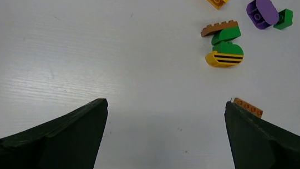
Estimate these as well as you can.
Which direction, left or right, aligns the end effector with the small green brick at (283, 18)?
Right.
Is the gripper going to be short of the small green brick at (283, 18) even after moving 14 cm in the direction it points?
Yes.
